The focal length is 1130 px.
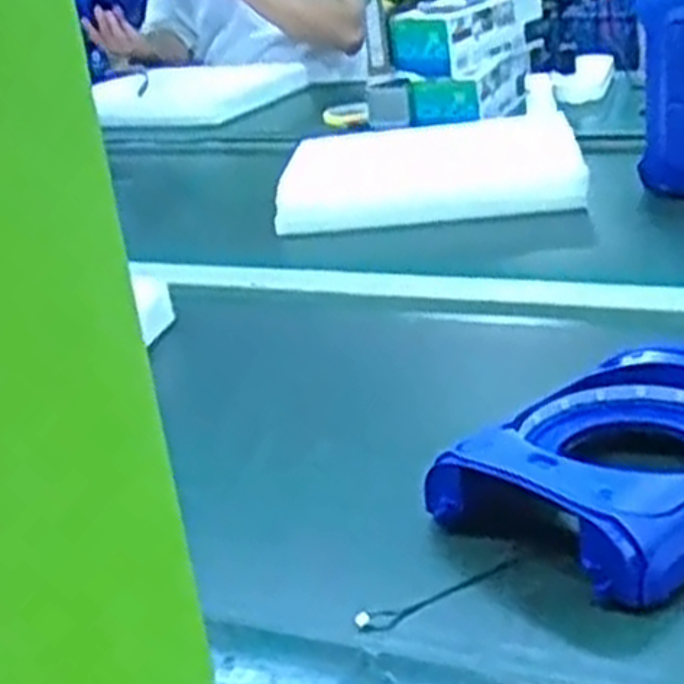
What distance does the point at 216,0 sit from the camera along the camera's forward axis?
1.942m

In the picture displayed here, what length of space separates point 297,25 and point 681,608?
1.346 m

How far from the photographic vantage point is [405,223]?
1.220m

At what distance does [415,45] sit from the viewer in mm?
1455

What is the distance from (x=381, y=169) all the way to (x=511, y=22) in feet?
1.051

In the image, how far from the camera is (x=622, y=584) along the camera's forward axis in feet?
1.950

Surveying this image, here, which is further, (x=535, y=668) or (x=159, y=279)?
(x=159, y=279)

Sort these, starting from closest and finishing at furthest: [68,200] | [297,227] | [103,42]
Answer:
1. [68,200]
2. [297,227]
3. [103,42]

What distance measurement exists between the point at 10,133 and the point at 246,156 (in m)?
1.295

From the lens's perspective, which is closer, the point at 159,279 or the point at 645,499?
the point at 645,499

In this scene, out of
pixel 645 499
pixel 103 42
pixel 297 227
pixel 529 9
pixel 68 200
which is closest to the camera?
pixel 68 200

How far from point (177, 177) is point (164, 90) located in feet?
0.890

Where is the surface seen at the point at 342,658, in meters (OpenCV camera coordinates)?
(0.000, 0.165, 0.578)

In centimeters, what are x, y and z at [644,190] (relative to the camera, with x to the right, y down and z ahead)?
(32.6, -16.3, 121.2)

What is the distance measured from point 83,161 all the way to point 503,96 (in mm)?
1126

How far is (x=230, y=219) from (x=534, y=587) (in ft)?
3.888

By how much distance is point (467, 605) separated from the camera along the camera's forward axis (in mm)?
626

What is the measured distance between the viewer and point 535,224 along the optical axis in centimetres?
118.9

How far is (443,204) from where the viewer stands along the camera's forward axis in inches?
47.72

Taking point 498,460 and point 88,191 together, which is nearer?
point 88,191

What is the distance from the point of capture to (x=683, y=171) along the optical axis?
1.148 metres

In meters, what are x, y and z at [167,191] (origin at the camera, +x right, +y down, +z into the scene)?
(-0.240, -0.206, 1.580)

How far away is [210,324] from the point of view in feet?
3.409
